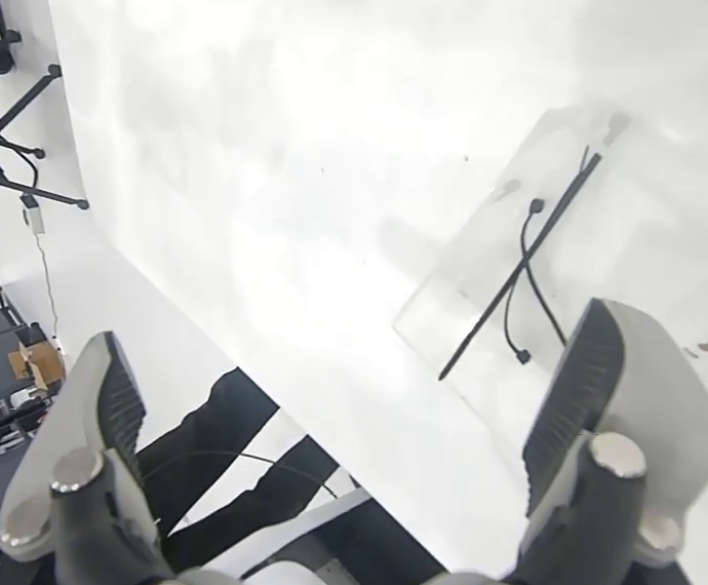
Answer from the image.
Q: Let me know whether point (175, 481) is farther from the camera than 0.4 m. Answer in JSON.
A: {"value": true}
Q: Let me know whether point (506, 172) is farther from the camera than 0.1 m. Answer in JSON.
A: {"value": true}
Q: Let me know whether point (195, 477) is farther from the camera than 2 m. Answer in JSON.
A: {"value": false}
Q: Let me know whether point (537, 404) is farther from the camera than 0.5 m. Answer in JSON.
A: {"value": false}
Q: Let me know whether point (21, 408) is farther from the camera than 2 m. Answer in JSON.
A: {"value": true}
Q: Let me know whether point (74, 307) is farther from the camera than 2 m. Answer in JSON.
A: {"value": true}
